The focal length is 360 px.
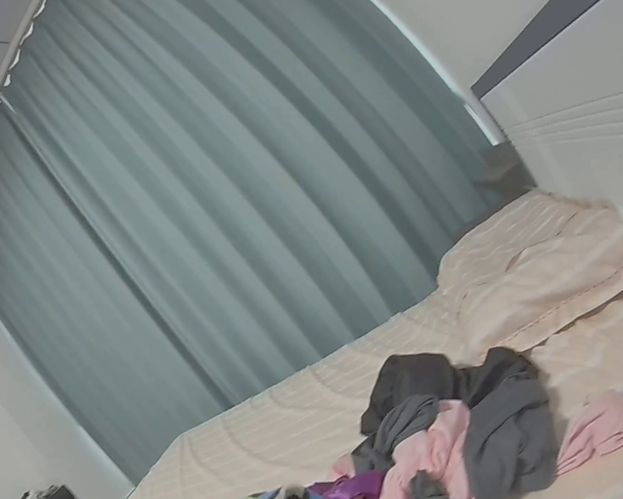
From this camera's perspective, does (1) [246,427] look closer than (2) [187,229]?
Yes

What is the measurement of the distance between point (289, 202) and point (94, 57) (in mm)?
1313

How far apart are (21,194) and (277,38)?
187.5 cm

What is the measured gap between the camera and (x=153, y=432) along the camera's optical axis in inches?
82.18

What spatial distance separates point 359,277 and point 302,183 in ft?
1.513

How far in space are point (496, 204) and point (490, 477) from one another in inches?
47.72

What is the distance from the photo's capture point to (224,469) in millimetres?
967

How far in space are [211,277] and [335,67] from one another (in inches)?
43.20

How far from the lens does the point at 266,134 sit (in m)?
1.556

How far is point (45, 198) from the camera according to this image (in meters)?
1.904

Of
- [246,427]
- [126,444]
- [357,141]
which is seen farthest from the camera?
[126,444]

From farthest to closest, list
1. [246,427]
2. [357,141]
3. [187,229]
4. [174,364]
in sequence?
1. [174,364]
2. [187,229]
3. [357,141]
4. [246,427]

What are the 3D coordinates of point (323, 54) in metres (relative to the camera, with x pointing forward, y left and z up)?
(1.478, -0.072, 0.801)

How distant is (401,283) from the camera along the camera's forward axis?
5.102 ft

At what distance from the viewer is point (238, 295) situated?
1736 mm

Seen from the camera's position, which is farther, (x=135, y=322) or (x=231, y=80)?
(x=135, y=322)

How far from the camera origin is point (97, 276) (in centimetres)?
192.3

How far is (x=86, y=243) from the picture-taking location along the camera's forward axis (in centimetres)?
189.2

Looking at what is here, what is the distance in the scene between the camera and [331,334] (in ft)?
5.451

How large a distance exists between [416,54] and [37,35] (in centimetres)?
206.5

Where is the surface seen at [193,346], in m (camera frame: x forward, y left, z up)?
(1.859, 0.642, -0.518)

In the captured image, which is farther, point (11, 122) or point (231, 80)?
point (11, 122)

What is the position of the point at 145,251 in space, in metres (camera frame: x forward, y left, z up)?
(1.811, 0.876, 0.014)
